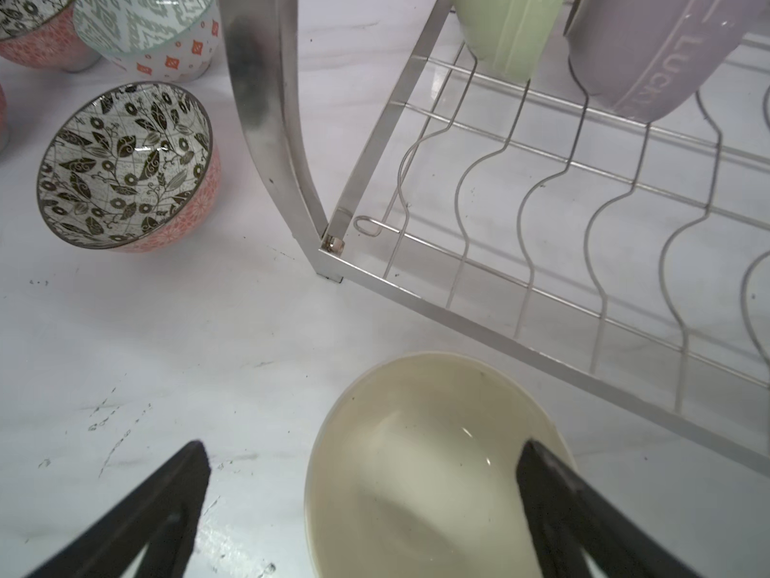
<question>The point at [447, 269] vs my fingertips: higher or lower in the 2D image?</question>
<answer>Higher</answer>
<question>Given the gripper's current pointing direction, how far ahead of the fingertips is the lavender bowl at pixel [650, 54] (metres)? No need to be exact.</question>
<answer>About 0.12 m</answer>
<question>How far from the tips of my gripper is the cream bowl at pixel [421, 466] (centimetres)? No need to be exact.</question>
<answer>About 12 cm</answer>
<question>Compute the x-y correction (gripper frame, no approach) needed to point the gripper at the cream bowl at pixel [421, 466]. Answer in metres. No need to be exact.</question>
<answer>0.04 m to the right; 0.09 m down</answer>
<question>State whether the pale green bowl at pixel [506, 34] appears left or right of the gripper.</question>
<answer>Right</answer>
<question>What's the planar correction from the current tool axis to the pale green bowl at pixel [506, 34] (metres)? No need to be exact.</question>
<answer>0.08 m to the right; 0.12 m up</answer>
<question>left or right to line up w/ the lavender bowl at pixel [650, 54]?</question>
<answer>Right</answer>
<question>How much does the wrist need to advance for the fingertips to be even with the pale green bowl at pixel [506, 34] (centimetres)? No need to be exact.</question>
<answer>About 15 cm</answer>
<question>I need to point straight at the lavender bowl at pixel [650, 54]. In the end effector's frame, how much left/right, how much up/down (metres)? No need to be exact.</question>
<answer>0.14 m to the right; 0.11 m up</answer>
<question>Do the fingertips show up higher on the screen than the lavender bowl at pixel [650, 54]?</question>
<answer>No</answer>
